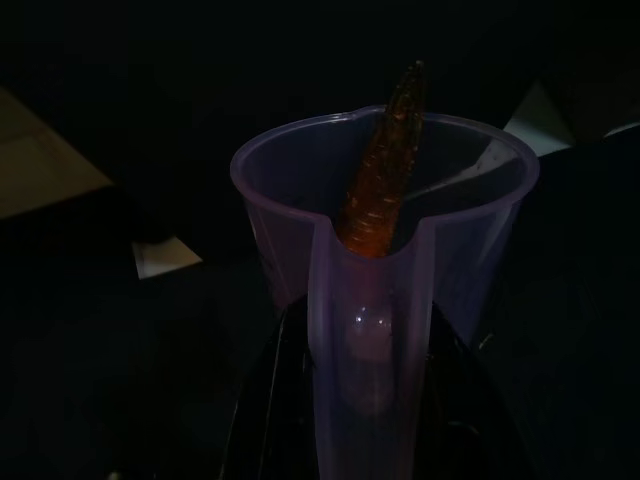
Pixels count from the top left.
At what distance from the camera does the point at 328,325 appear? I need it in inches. I'd say 3.2 inches.
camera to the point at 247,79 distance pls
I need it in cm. Estimated at 28.2 centimetres.
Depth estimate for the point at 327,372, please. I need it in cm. It's roughly 8.0 centimetres from the lens.
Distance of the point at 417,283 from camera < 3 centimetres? no
